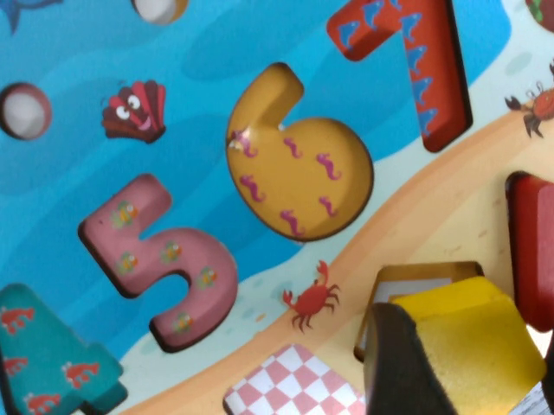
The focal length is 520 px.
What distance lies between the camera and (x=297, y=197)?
0.122 meters

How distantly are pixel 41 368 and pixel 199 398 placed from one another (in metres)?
0.039

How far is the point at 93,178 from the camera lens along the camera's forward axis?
118 mm

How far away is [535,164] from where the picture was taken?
0.121 metres

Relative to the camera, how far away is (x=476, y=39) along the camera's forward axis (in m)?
0.117

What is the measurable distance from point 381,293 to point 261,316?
0.029 meters

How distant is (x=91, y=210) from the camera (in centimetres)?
11.9

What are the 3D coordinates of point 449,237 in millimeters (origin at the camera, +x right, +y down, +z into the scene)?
(40, 6, 124)

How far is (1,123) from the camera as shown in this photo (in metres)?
0.113

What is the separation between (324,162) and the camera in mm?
121

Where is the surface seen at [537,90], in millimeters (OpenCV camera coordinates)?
(58, -27, 118)

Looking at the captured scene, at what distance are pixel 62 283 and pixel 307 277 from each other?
0.185 feet

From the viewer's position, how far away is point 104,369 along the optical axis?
0.419 feet

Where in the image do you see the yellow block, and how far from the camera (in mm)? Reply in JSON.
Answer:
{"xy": [473, 341], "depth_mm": 111}
